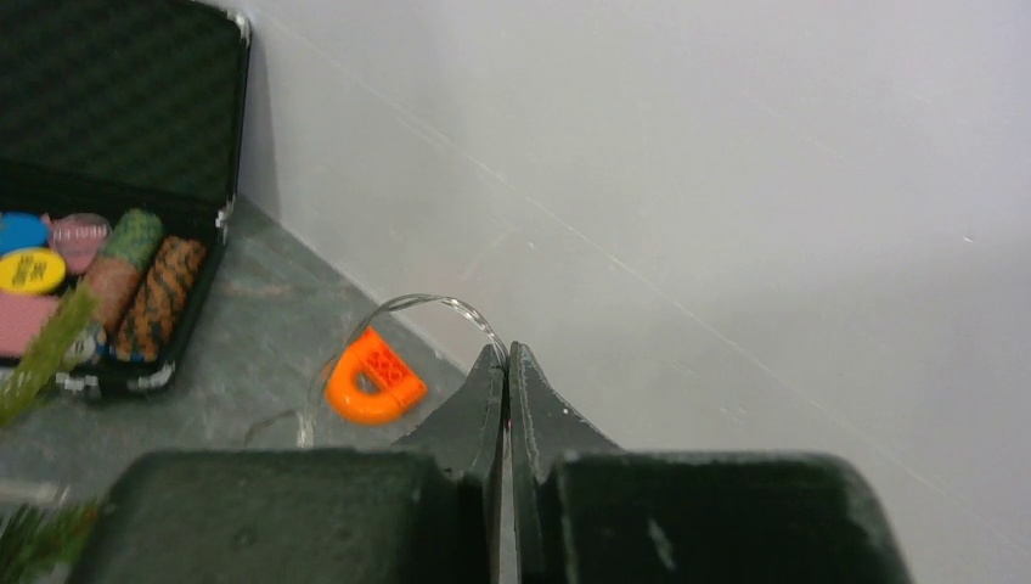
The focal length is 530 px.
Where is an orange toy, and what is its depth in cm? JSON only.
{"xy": [366, 408], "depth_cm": 51.5}
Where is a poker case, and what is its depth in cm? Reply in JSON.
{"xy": [123, 69], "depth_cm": 50.0}
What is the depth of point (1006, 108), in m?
0.281
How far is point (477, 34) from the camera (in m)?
0.406
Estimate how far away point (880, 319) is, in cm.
36.2
